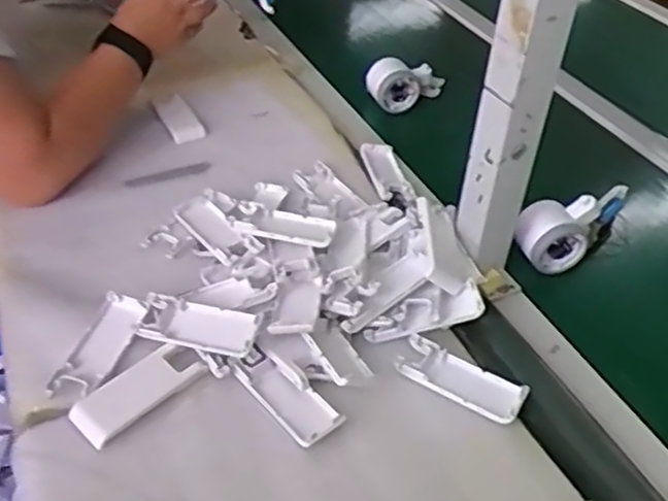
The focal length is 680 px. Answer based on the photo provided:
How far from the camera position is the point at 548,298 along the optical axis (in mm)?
694

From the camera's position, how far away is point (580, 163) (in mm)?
736

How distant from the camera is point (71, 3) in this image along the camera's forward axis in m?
0.938

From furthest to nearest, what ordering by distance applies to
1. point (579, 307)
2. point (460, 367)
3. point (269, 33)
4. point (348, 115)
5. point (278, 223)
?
point (269, 33) > point (348, 115) > point (579, 307) > point (278, 223) > point (460, 367)

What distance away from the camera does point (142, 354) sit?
0.539m

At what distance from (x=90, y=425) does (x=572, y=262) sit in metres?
0.473

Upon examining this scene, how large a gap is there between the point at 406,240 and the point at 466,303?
0.290ft

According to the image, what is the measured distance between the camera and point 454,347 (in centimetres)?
58.5

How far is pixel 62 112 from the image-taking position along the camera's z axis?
0.735 m

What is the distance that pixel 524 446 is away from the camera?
0.507 metres

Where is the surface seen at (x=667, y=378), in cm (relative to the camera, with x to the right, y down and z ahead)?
(35.4, 13.6, 71.9)

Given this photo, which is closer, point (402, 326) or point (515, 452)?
point (515, 452)

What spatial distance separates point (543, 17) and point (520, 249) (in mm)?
246

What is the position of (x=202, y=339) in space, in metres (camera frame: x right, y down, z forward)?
(-0.106, 0.072, 0.547)

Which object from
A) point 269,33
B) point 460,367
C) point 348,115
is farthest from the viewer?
point 269,33

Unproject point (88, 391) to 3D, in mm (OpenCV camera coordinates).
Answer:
(-185, 106, 511)

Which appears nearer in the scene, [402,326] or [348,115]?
[402,326]

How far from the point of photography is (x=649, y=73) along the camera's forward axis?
2.022 m

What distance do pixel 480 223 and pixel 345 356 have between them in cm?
17.8

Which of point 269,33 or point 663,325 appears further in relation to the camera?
point 269,33

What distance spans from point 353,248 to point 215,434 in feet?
0.687

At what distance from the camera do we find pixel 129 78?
0.770 meters

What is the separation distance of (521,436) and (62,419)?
1.138ft
